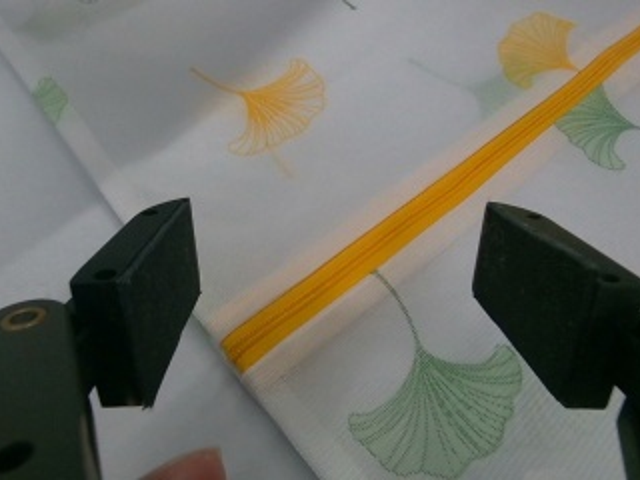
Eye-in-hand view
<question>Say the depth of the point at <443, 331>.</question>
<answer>I'd say 136 millimetres.</answer>
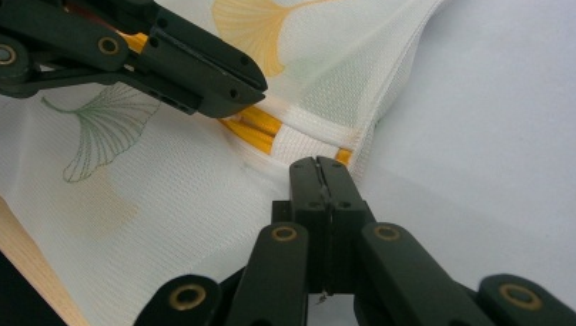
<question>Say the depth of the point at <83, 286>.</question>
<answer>I'd say 132 millimetres.</answer>
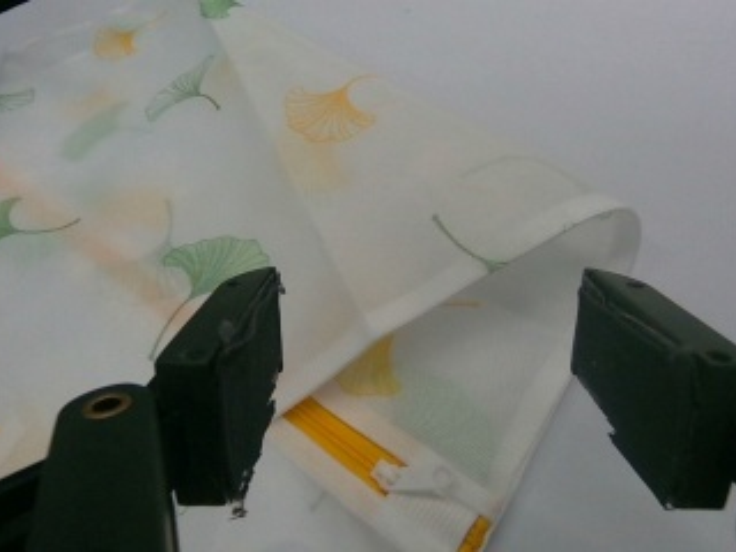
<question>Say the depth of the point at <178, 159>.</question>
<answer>I'd say 275 millimetres.</answer>
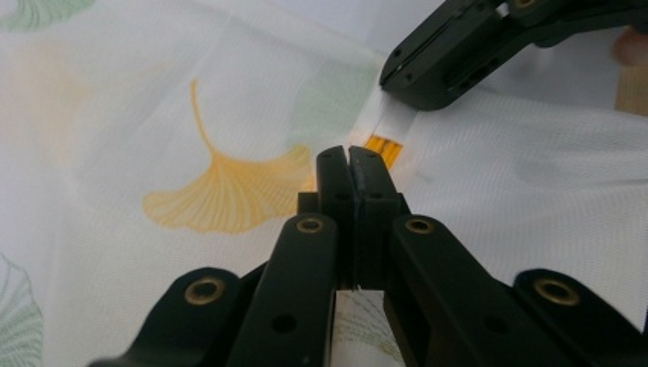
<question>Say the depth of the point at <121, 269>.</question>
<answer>I'd say 109 millimetres.</answer>
